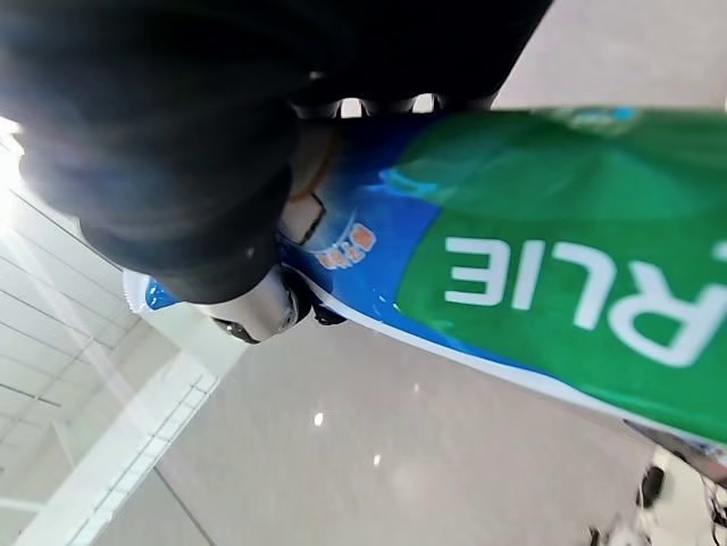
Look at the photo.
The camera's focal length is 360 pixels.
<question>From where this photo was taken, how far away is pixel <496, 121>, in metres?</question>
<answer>0.123 metres</answer>
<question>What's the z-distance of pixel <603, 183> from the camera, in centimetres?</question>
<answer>11.4 centimetres</answer>
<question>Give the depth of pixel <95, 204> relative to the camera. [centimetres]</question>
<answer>6.7 centimetres</answer>
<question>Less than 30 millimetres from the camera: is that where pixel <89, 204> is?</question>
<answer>no</answer>
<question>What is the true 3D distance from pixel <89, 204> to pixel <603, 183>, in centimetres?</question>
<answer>13.9 centimetres</answer>
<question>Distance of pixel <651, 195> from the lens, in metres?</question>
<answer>0.105 metres</answer>
